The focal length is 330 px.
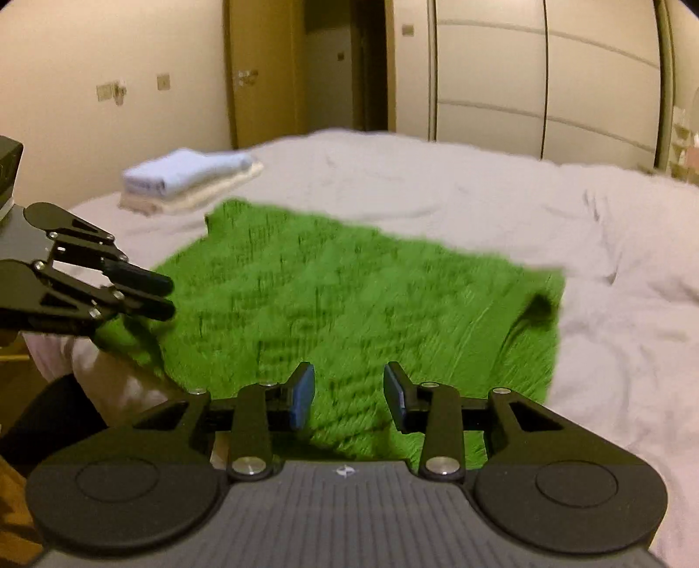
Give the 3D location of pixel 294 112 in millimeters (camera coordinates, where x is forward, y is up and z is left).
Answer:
(2006, 1346, 401)

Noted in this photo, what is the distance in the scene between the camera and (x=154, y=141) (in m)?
1.349

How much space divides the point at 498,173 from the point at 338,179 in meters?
0.378

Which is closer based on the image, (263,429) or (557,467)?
(557,467)

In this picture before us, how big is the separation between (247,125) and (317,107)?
126.1 centimetres

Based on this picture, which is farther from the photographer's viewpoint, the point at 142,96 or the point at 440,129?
the point at 440,129

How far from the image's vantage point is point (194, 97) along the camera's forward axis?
1.429 metres

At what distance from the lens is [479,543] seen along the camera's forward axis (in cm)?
3.7

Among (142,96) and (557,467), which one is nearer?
(557,467)

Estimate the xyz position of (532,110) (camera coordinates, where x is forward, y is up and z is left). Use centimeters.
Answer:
(152.5, 118.8, -112.2)

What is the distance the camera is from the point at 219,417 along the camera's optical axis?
0.273ft

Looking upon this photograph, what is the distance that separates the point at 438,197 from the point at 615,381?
1.439ft

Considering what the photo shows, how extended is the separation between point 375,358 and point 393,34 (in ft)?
7.319

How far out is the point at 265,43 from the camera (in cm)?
153.3

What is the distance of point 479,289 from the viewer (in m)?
0.225

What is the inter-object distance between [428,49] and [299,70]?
2.980ft

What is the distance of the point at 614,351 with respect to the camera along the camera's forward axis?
0.617 ft

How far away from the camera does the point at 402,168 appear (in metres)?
0.685

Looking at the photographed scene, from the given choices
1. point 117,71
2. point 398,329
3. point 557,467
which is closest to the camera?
point 557,467

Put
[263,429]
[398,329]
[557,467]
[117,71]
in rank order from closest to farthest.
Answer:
[557,467]
[263,429]
[398,329]
[117,71]

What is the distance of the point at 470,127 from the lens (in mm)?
1782

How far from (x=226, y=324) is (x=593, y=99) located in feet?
7.383

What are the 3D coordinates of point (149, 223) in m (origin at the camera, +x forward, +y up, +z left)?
(0.461, 0.132, 0.340)
